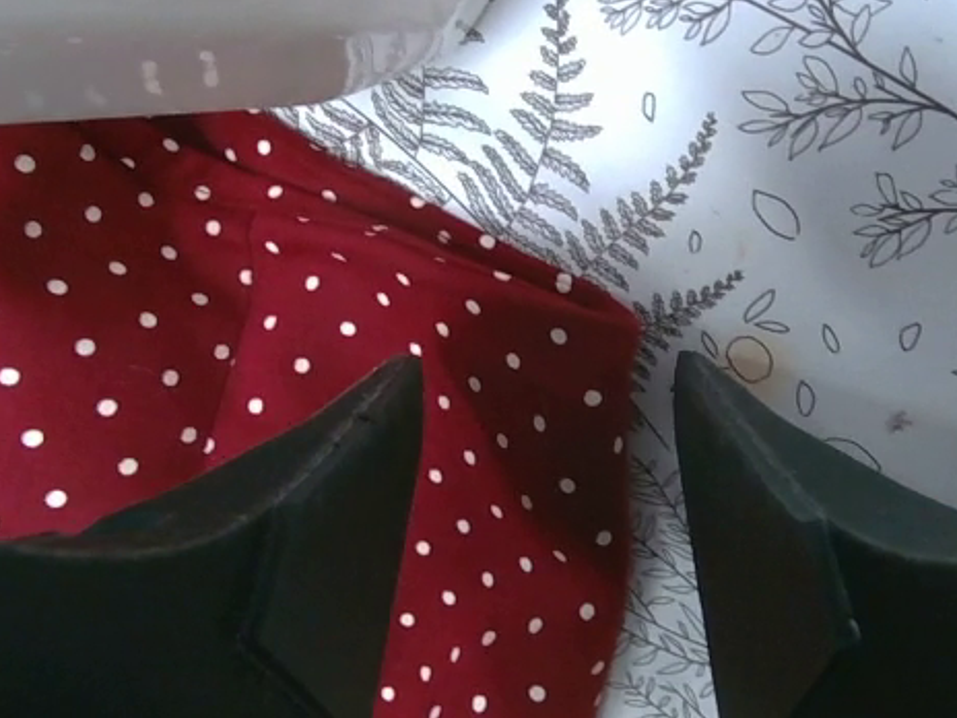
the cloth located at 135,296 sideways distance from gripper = left: 8.0 cm
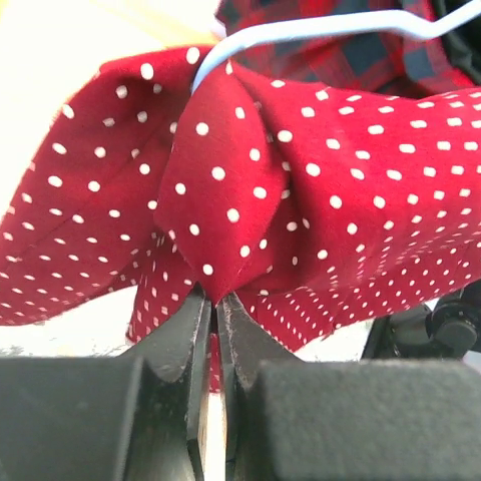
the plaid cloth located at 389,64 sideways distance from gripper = right: 19.1 cm
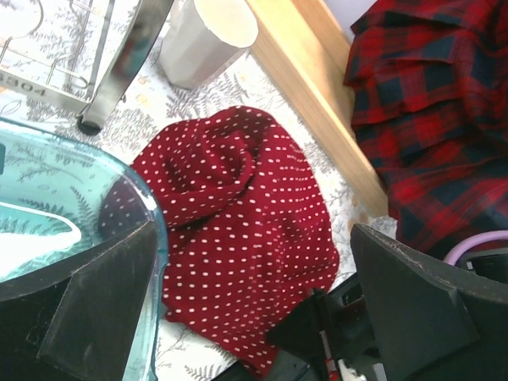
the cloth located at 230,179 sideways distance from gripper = left: 2.5 cm
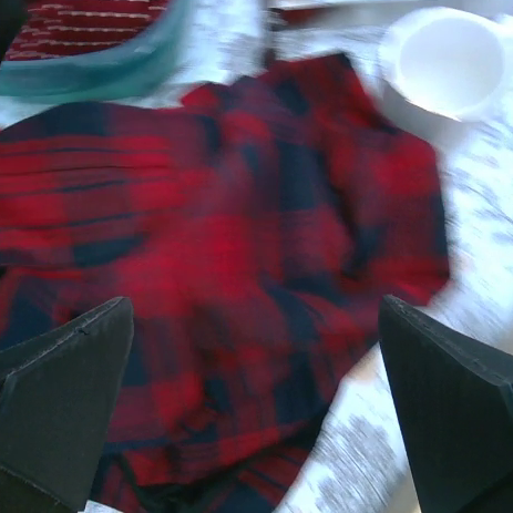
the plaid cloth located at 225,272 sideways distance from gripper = left: 2.0 cm
